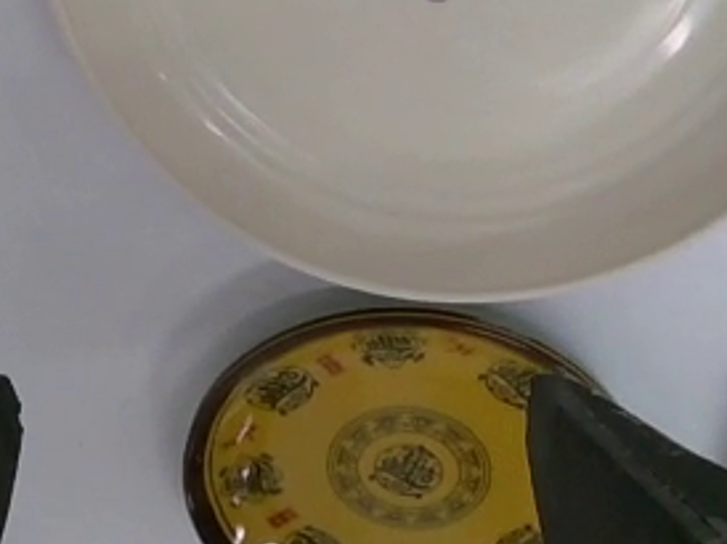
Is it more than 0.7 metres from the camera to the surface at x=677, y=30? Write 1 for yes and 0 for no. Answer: 0
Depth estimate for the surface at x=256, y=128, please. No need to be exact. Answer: approximately 0.29 metres
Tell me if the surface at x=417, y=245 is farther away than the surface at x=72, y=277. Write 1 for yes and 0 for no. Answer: 0
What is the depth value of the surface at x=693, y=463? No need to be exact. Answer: approximately 0.11 metres
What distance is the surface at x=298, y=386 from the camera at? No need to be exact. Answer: approximately 0.33 metres
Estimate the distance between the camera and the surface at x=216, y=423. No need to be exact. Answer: approximately 0.33 metres
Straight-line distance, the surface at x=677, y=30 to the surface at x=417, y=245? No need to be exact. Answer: approximately 0.09 metres
